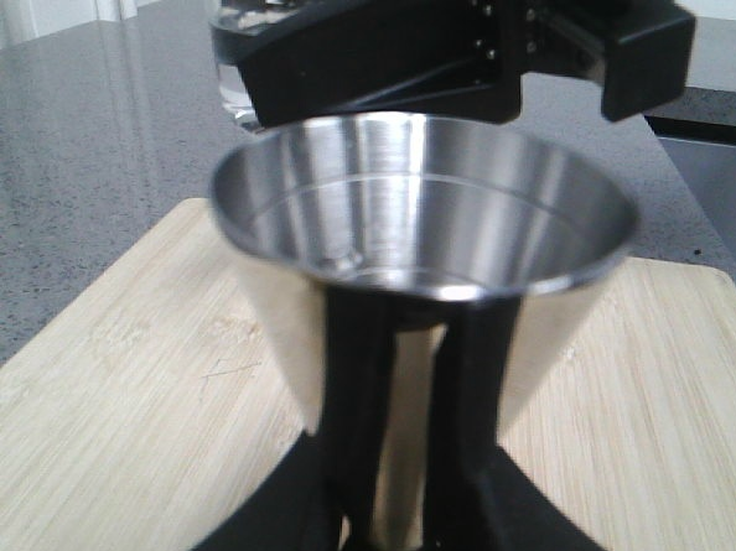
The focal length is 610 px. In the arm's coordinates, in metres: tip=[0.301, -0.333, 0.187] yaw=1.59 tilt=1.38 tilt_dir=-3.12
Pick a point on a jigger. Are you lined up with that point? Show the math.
Jigger: pixel (423, 256)
Going straight down, the gripper lands at: (395, 445)
Offset right in the picture ≈ 0.003 m
Offset up in the picture ≈ -0.003 m
Picture right, in the arm's axes = (cos(yaw), sin(yaw)) = (cos(1.59), sin(1.59)) = (-0.019, 1.000)
Picture up, in the arm's axes = (-sin(yaw), cos(yaw)) = (-1.000, -0.019)
Move = offset right × picture right + offset up × picture up = 0.003 × (-0.019, 1.000) + (-0.003) × (-1.000, -0.019) = (0.003, 0.003) m
Target = tip + move = (0.301, -0.333) + (0.003, 0.003) = (0.304, -0.330) m
Distance to move = √(0.003² + 0.003²) = 0.004 m
Lined up (within 0.02 m)? 0.004 < 0.02, so yes
